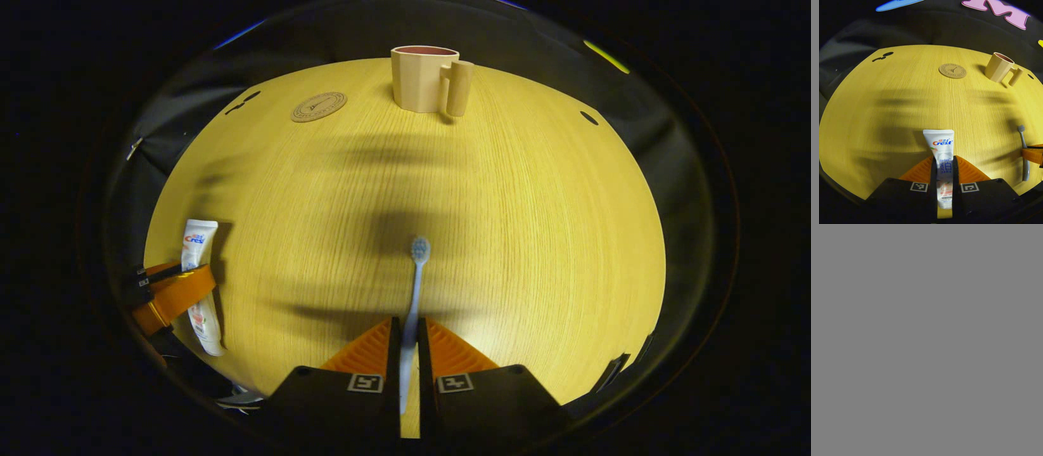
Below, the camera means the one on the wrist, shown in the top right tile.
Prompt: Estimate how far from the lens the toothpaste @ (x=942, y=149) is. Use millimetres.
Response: About 115 millimetres

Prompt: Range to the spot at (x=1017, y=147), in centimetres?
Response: About 15.3 centimetres

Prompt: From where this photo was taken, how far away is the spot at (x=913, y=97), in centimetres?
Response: About 22.5 centimetres

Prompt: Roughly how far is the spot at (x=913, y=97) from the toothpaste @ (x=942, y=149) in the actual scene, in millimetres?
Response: About 152 millimetres

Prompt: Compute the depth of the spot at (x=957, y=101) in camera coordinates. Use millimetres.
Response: About 223 millimetres

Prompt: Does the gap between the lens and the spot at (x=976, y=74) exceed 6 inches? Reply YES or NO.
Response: YES

